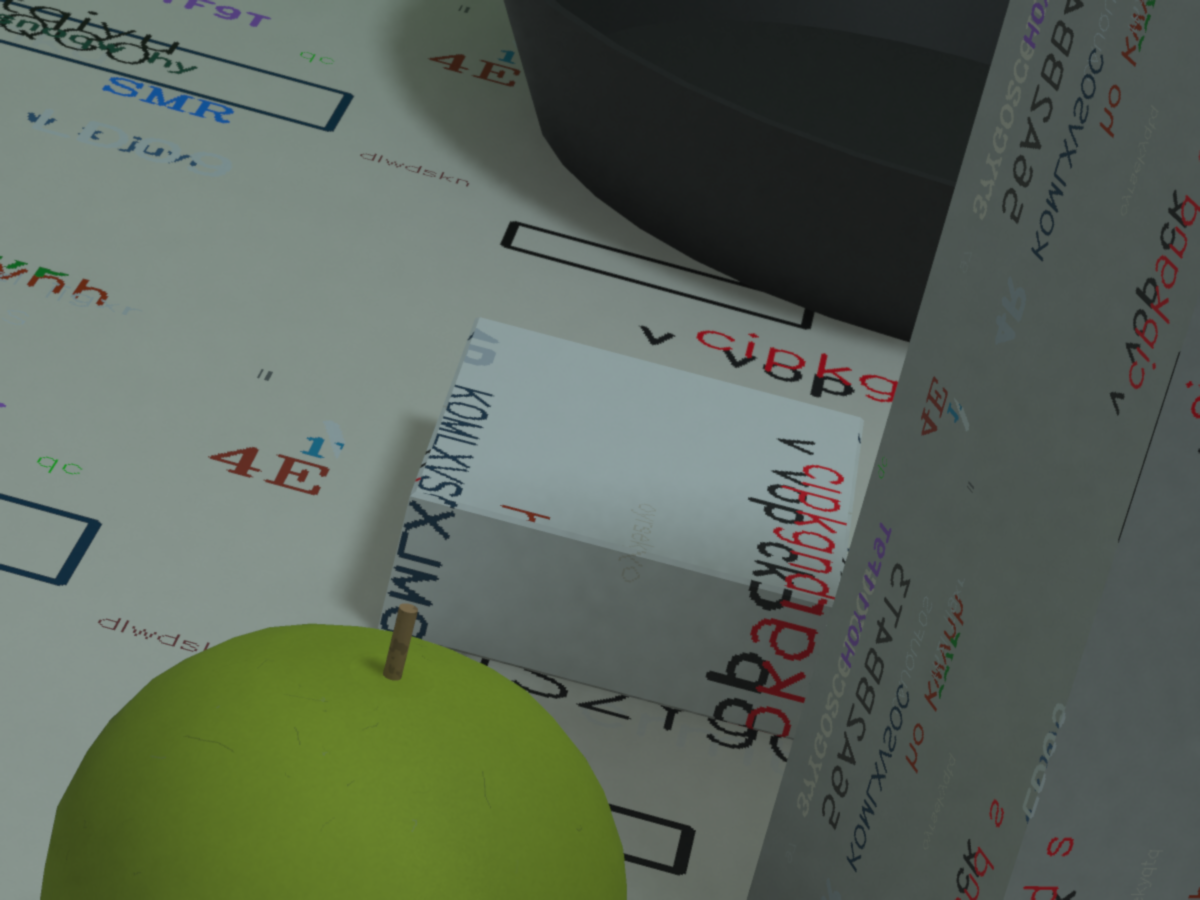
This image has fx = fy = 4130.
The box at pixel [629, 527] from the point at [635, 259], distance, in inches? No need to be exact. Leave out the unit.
8

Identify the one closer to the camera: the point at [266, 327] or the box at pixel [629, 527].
box at pixel [629, 527]

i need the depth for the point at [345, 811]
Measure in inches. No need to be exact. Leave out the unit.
20

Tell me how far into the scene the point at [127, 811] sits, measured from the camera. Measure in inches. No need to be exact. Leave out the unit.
21

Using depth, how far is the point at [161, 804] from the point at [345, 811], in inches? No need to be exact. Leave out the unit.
1

